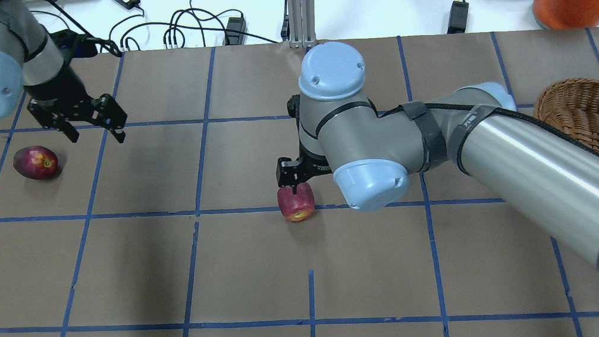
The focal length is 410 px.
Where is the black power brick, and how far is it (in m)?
(458, 15), 1.161 m
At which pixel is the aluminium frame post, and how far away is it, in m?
(301, 13), 0.973 m
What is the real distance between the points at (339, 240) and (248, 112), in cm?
39.2
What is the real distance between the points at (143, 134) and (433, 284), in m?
0.736
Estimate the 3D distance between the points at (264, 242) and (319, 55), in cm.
46.4
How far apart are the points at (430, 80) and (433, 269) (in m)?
0.477
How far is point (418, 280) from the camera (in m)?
0.807
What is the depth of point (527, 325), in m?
0.766
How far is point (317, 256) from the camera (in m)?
0.837
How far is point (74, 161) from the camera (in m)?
0.966
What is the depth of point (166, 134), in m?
0.988
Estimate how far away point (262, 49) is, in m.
1.085
